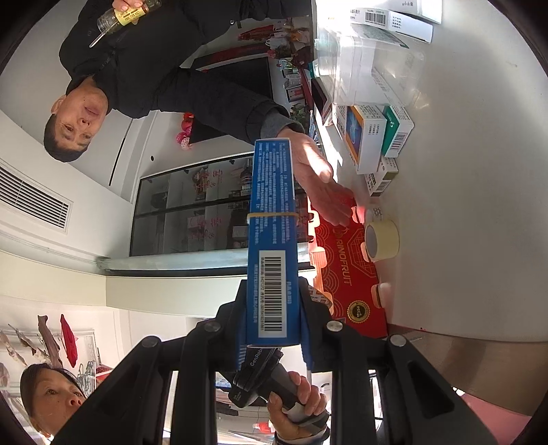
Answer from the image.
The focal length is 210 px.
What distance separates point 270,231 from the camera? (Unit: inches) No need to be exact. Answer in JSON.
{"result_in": 5}
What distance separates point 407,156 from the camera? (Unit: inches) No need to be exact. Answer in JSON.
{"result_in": 6}
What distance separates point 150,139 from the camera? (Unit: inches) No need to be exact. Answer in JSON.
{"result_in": 89}
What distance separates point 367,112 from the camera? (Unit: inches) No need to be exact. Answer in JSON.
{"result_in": 6}
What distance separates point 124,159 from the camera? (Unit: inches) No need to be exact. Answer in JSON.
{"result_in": 76}
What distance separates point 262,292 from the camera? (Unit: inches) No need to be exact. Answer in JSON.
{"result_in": 4}
